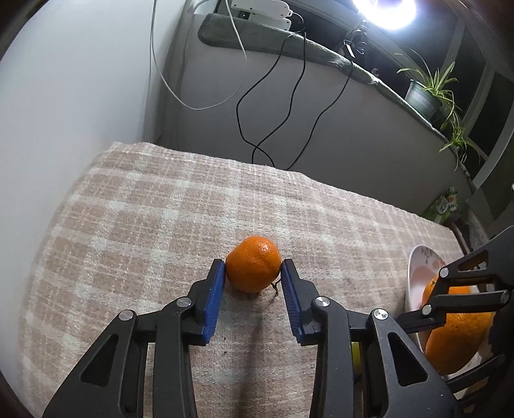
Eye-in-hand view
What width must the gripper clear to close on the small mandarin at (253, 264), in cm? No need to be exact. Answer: 3cm.
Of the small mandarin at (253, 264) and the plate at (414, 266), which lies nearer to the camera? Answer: The small mandarin.
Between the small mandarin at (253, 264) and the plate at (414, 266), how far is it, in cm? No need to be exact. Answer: 20cm.
